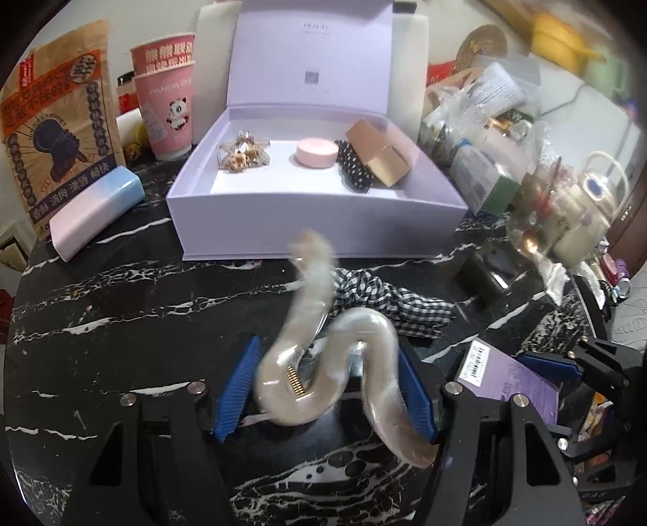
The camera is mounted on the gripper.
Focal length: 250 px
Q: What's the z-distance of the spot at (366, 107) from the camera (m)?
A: Roughly 0.291 m.
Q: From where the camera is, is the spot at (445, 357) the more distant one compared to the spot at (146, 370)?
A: yes
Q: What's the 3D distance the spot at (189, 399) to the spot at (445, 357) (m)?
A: About 0.159 m apart.
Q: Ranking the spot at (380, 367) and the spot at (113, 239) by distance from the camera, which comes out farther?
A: The spot at (113, 239) is deeper.
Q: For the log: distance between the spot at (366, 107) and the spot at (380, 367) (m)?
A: Best guess: 0.342 m.
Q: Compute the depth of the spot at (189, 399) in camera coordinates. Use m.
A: Roughly 0.065 m.
